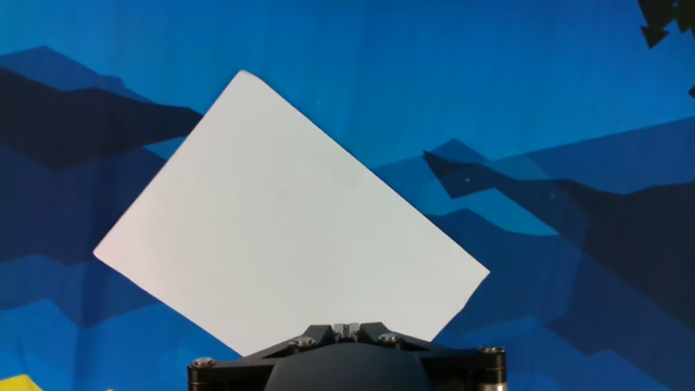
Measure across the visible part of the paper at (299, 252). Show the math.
Real size ≈ 21.1 cm
Opposite edges: (226, 343), (367, 170)
Size in the image = √((367 - 226)² + (343 - 170)²) = 223 px
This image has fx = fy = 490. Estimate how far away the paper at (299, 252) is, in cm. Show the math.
Depth = focal length · real size / size in the image = 490 · 21.1 / 223 = 46.4 cm
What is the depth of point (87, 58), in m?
0.407
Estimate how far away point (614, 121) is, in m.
0.458
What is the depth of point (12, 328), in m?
0.443
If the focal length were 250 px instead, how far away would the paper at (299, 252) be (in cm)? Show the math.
Depth = focal length · real size / size in the image = 250 · 21.1 / 223 = 23.7 cm
